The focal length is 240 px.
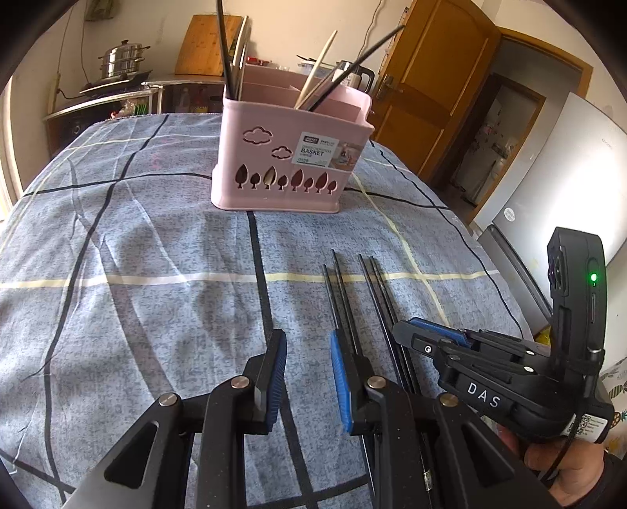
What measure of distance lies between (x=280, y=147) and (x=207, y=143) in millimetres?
191

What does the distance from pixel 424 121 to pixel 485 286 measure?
1.553m

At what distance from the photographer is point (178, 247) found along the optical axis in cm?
17.6

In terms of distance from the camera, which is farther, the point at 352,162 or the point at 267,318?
the point at 352,162

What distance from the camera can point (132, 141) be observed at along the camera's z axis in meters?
0.275

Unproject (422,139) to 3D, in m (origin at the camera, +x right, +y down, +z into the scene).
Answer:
(0.802, -0.965, 1.399)

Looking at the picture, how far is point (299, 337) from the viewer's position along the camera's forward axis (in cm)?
16.1

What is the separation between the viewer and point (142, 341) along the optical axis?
0.397 feet

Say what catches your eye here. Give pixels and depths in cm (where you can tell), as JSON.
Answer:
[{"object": "fridge", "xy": [568, 188]}, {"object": "wooden door", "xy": [435, 86], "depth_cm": 104.5}, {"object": "pink utensil basket", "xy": [290, 165], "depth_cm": 21.5}, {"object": "steamer pot", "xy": [121, 63]}, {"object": "table cloth", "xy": [137, 255], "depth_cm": 15.7}]

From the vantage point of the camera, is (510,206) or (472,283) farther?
(510,206)

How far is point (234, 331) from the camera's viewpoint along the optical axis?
0.490 ft

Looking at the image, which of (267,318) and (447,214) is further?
(447,214)

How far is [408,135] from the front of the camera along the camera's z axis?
4.446ft

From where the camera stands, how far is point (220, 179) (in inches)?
8.32

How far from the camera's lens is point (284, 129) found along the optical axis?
0.182m

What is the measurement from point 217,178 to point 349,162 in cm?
13.6

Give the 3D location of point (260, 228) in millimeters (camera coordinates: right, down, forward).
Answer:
(-47, -42, 217)

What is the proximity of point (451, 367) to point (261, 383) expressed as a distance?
0.332 feet
